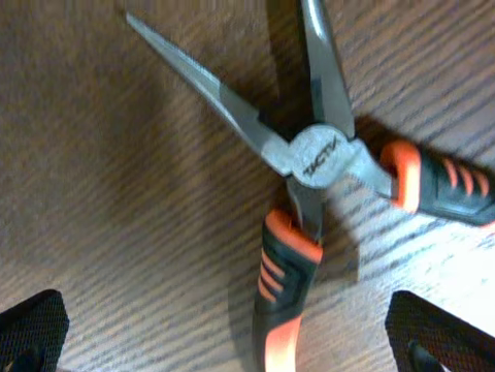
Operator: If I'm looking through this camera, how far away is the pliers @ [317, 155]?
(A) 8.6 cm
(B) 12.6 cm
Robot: A
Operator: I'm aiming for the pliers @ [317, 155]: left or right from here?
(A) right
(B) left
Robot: A
